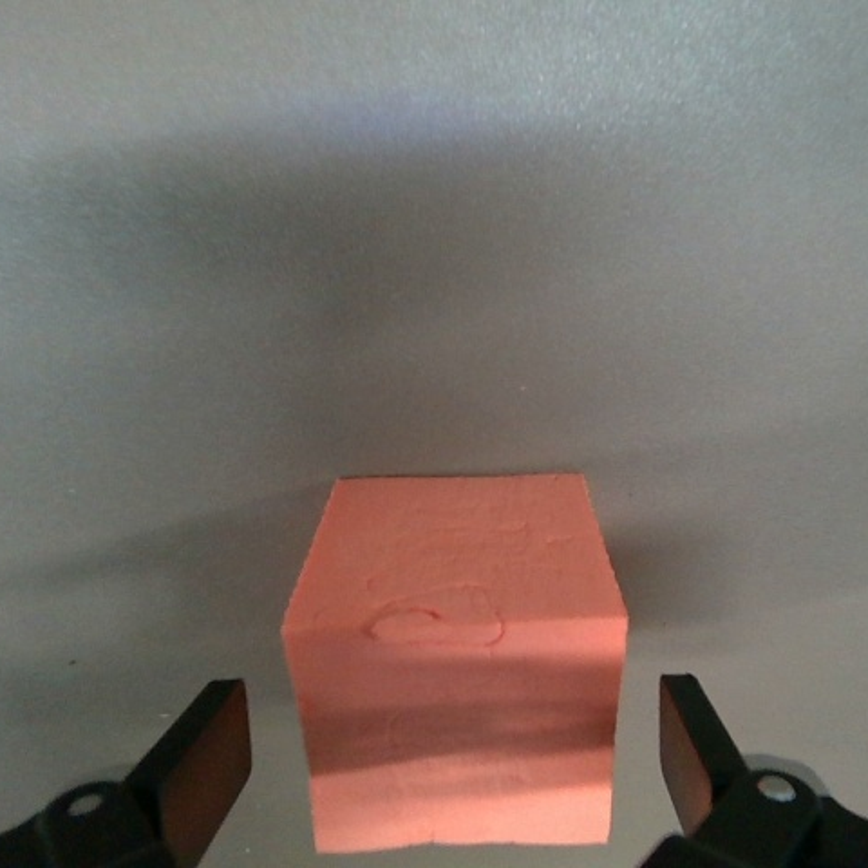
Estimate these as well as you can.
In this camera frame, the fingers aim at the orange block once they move up.
